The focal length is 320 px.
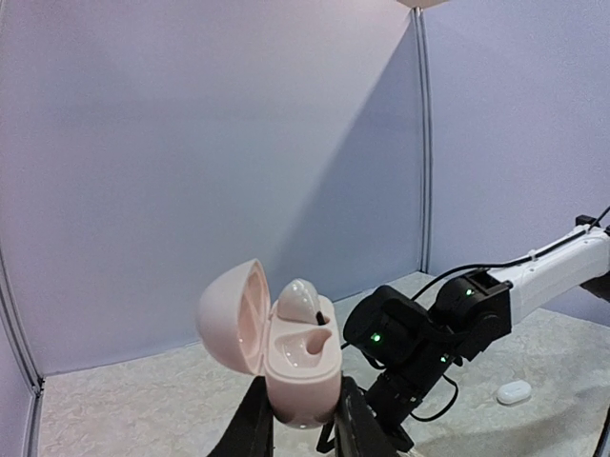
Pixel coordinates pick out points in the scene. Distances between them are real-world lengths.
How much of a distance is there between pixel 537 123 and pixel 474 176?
0.871 feet

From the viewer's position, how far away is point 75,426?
0.365 meters

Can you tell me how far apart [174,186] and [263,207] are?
20.8 centimetres

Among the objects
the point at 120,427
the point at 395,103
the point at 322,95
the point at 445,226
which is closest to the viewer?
the point at 120,427

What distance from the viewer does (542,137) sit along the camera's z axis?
27.17 inches

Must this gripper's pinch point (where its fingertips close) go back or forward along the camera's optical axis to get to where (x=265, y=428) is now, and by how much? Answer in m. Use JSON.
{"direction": "back", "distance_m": 0.020}

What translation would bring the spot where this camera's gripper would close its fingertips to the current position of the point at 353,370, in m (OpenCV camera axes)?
(0.094, 0.219, 0.463)

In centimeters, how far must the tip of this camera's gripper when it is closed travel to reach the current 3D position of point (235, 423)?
3.1

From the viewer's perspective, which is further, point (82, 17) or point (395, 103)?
point (395, 103)

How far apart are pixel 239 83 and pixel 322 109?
0.228 m

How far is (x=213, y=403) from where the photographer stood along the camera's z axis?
1.541ft

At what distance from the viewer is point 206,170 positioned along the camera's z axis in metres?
0.647

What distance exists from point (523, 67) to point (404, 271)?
756 mm

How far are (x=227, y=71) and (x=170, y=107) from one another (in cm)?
14.7

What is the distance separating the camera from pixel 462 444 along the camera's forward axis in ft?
1.129

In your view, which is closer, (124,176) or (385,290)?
(385,290)

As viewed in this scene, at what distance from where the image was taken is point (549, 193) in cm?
69.9

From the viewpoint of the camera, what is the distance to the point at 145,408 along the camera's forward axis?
439mm

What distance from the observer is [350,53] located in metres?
0.803

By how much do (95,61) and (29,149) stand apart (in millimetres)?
210

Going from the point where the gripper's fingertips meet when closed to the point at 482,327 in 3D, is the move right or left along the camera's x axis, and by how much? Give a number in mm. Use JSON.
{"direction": "right", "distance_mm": 171}

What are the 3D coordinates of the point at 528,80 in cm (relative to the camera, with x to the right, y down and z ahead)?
(62.6, -39.8, 68.7)

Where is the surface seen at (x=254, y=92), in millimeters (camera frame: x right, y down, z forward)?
(-106, -291, 675)

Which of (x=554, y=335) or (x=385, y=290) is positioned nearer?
(x=385, y=290)

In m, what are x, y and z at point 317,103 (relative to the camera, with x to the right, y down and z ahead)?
(0.039, -0.302, 0.771)

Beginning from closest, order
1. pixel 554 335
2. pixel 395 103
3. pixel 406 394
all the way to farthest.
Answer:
pixel 406 394 < pixel 554 335 < pixel 395 103

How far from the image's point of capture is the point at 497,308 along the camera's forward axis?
0.271 meters
